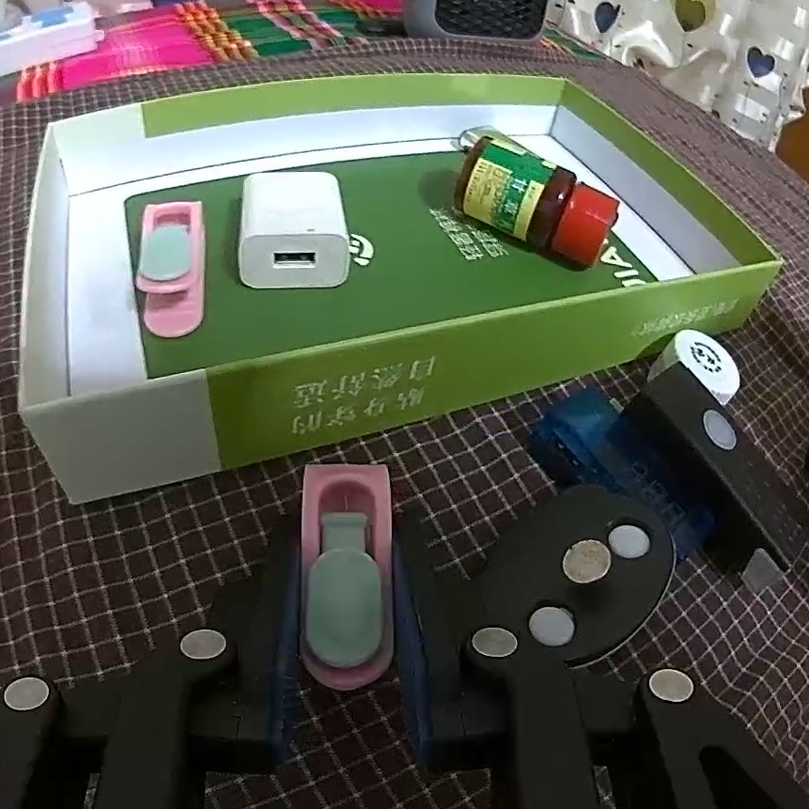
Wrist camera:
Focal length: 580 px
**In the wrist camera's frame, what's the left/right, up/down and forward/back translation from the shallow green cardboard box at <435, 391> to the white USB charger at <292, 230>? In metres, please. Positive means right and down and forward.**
-0.037, -0.046, 0.024

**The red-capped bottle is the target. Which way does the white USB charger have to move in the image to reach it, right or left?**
right

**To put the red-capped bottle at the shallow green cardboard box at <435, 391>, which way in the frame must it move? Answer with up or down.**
down

